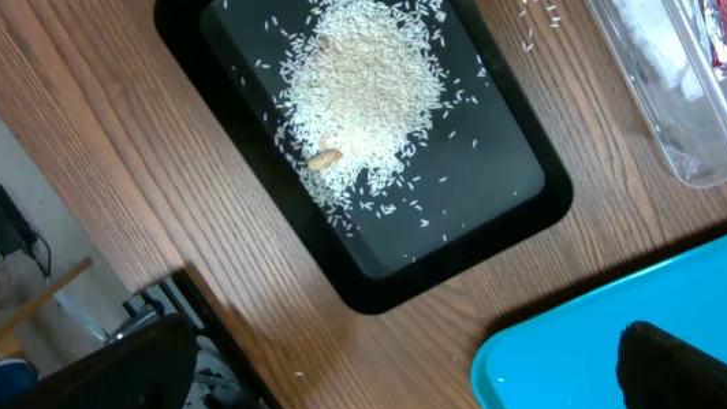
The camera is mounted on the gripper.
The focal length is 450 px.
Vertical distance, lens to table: 33.7 centimeters.
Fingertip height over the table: 25.3 centimeters.
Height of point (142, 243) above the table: 0.0 centimeters.
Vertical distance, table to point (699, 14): 3.1 centimeters.
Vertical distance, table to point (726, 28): 3.4 centimeters.
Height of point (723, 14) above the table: 3.5 centimeters.
